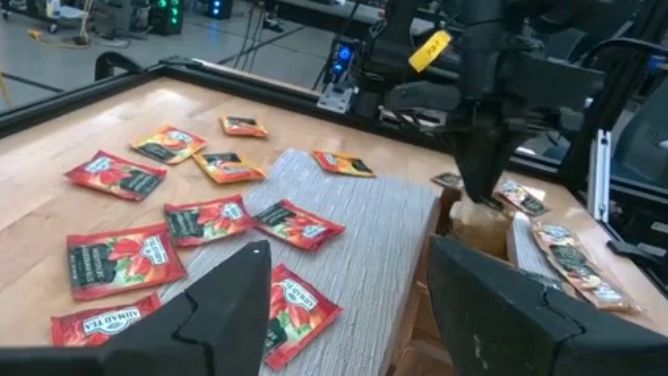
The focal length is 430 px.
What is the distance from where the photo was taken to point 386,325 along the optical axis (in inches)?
12.86

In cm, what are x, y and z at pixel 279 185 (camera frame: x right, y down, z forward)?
(-6.1, -0.3, 47.5)

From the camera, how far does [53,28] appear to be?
10.733ft

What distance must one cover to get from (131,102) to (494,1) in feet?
1.577

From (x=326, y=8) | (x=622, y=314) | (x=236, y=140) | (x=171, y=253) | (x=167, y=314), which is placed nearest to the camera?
(x=167, y=314)

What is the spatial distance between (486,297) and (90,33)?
13.562ft

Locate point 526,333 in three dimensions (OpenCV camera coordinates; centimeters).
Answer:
(2.9, 2.2, 6.8)

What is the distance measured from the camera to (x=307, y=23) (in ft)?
3.738

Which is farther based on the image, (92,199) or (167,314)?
(92,199)

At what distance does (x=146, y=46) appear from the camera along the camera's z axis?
125.86 inches

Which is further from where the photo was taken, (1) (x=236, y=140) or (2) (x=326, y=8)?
(2) (x=326, y=8)

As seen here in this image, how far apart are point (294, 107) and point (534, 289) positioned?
26.40 inches

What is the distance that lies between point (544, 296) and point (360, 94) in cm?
66.8

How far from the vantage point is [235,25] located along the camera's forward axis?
4.713m

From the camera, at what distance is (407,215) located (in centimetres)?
48.8

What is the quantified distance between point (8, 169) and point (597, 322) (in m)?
0.456

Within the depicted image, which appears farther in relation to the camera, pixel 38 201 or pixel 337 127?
pixel 337 127

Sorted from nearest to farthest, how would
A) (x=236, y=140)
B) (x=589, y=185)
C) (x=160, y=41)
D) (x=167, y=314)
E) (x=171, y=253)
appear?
(x=167, y=314)
(x=171, y=253)
(x=236, y=140)
(x=589, y=185)
(x=160, y=41)

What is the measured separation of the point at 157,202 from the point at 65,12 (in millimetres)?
3807

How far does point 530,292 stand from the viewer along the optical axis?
75 millimetres

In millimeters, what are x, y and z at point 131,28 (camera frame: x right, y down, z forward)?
(-1768, -1390, 3549)

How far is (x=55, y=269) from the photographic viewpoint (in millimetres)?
285

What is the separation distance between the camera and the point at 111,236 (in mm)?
322
